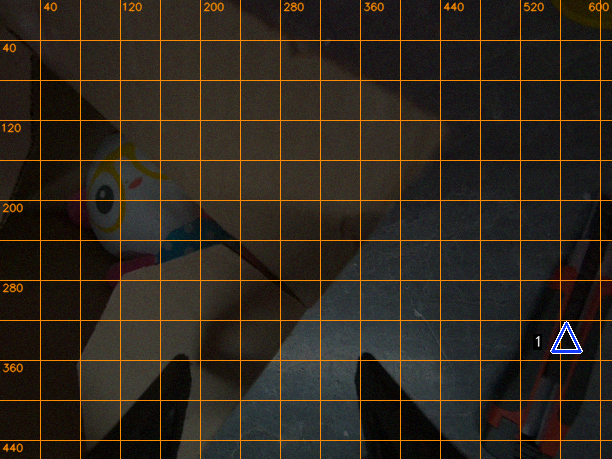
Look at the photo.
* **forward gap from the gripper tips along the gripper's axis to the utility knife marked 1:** 6.1 cm
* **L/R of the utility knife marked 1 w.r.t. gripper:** right
